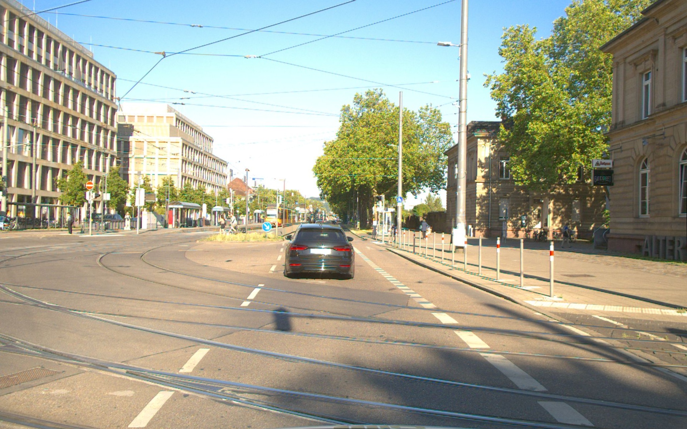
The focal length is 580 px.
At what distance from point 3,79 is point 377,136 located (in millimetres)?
43351

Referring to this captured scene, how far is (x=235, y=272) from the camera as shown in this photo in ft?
53.5

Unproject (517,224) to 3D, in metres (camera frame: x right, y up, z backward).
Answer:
(16.73, -1.27, -57.36)

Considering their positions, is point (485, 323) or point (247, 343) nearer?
point (247, 343)

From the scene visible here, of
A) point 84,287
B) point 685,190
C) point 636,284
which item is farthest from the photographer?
point 685,190

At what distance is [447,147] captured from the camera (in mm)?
76727

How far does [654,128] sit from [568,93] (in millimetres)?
24341

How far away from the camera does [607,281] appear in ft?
48.5

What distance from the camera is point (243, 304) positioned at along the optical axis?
10231mm

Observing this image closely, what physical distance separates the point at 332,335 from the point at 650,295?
7748 mm

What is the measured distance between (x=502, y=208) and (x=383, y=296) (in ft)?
158

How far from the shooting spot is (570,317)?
9.42 meters

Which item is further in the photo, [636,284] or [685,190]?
[685,190]

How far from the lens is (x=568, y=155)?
46801 mm

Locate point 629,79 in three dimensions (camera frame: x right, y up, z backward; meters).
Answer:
(13.92, 6.24, -28.70)

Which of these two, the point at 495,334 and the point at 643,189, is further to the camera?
the point at 643,189

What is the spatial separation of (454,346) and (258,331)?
265 centimetres

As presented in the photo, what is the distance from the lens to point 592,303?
10877 mm

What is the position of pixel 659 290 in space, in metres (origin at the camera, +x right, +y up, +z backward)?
(6.96, -1.70, -12.95)

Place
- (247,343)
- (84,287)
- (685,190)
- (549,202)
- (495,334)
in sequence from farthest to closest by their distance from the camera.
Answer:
(549,202), (685,190), (84,287), (495,334), (247,343)

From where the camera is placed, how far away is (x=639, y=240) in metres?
27.1

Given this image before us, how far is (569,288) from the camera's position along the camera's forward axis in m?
13.3

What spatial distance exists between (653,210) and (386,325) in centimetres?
2216
